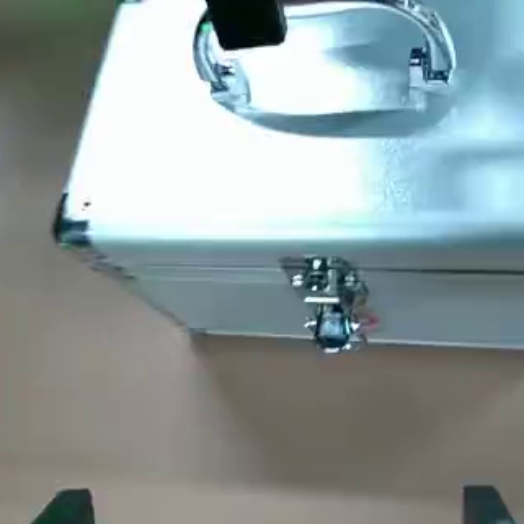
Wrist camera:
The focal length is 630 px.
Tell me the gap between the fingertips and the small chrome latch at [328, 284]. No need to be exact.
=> 5 in
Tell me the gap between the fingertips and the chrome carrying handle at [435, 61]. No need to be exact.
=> 7 in
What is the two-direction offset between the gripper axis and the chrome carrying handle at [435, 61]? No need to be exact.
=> 2 in right, 5 in up
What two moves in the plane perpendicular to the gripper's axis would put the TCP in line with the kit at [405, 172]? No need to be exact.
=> 2 in right, 3 in up
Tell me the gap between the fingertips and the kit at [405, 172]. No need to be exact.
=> 6 in
